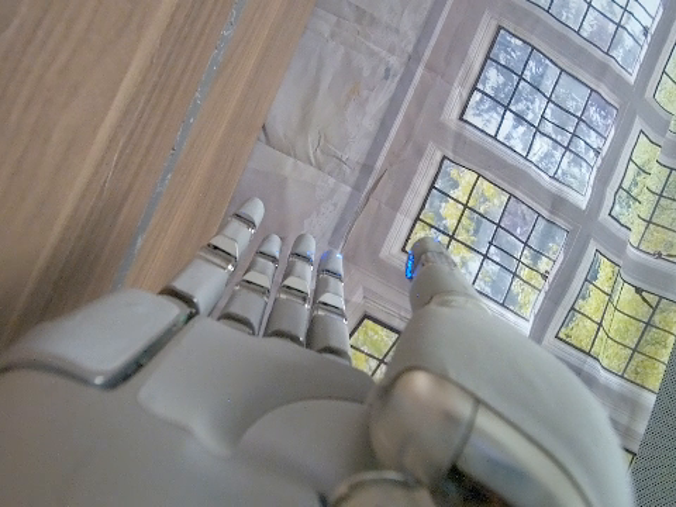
What's the depth of the point at x=82, y=159 in this frame, in m? Number only. 0.141
Quick one: depth of the point at x=637, y=214, in m? Number only. 0.674
how far away is the point at x=16, y=310 from the camera in this shot
Give it in m. Number only. 0.132
depth from camera for the point at x=521, y=166
Give it in m. Number only. 0.586
Given the point at x=487, y=214 and the point at x=65, y=155, return the one closer to the camera. point at x=65, y=155
How far does the camera sit from the point at x=402, y=31, in m? Number only. 0.554
